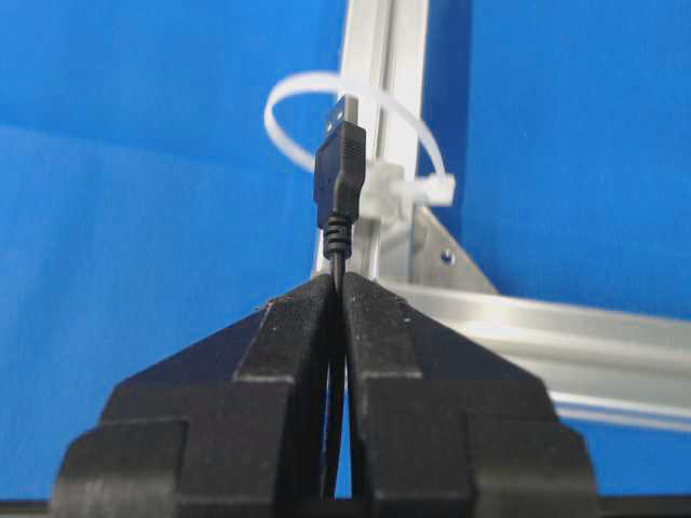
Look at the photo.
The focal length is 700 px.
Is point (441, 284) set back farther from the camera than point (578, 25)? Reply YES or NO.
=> NO
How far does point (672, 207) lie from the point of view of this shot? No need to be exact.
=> 27 cm
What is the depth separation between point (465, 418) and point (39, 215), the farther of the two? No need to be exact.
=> 16 cm
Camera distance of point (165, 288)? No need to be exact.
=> 24 cm
